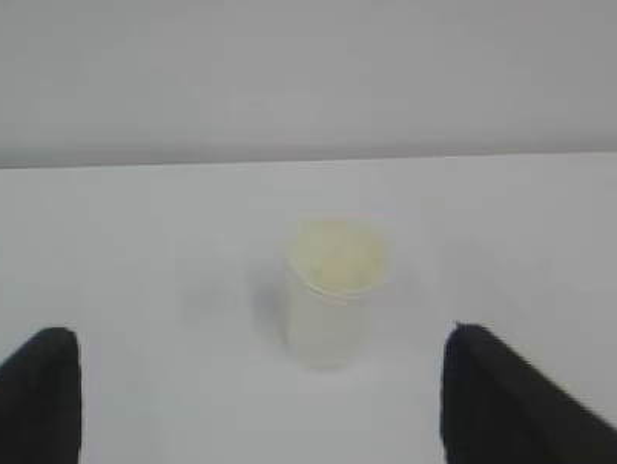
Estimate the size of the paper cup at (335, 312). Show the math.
Physical size ≈ 10.2 cm
Edge pixels: (333, 370), (339, 218)
Apparent size = √((339 − 333)² + (370 − 218)²) = 152 px
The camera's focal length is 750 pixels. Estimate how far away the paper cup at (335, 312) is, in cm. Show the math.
Depth = focal length × physical size / apparent size = 750 × 10.2 / 152 = 50.3 cm
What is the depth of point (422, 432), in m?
0.48
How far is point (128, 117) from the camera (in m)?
0.68
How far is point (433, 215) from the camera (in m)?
0.65
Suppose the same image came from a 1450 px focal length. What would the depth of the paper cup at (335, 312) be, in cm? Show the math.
Depth = focal length × physical size / apparent size = 1450 × 10.2 / 152 = 97.3 cm
